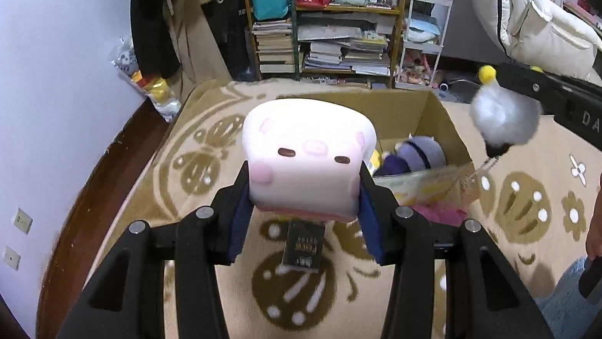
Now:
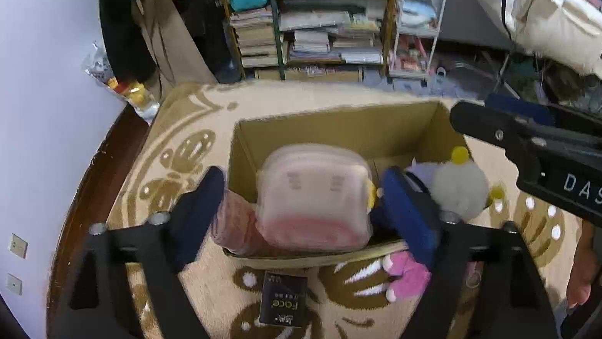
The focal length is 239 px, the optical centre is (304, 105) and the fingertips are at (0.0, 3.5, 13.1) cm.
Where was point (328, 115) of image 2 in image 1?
[346, 95]
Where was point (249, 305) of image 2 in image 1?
[272, 254]
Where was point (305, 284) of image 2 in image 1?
[322, 233]
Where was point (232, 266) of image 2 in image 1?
[259, 219]
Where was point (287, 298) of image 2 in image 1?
[308, 242]
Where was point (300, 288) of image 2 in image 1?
[318, 235]
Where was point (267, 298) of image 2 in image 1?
[291, 242]
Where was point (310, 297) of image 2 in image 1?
[326, 246]
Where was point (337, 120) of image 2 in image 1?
[353, 101]
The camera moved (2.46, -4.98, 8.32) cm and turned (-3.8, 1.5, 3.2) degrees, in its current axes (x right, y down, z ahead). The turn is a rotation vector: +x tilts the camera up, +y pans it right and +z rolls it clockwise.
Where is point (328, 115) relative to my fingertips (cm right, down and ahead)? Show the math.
Match in image 1: (346, 95)
Lens distortion: small
Corrected for the turn = (346, 95) rotated by (3.8, -1.5, -3.2) degrees = (339, 77)
Shift in y = 77 - 115 = -38 px
Pixels from centre = 77 - 105 = -28 px
Depth = (focal length * move down - pixels from centre * move ahead) / shift = (239 * (-4.98) - (-28) * 8.32) / (-38) = (-1190.22 - (-232.96)) / (-38) = -957.26 / (-38) = 25.2 cm
Right of the camera = (x - centre x) * depth / focal length = (328 - 304) * 25.2 / 239 = 2.5 cm
Down from the camera = (y - centre y) * depth / focal length = (115 - 105) * 25.2 / 239 = 1.1 cm
Offset = (right, down, depth) - fingertips = (2.5, 1.1, 25.2) - (0.0, 3.5, 13.1) = (2.5, -2.4, 12.1) cm
Between the fingers? no
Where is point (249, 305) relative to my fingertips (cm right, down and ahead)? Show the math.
Match in image 1: (272, 254)
Lens distortion: too large to triangulate
Estimated depth: about 19.7 cm
Right of the camera: about -6.3 cm
Down from the camera: about 23.0 cm
Offset = (right, down, depth) - fingertips = (-6.3, 23.0, 19.7) - (0.0, 3.5, 13.1) = (-6.3, 19.5, 6.6) cm
Between the fingers? no
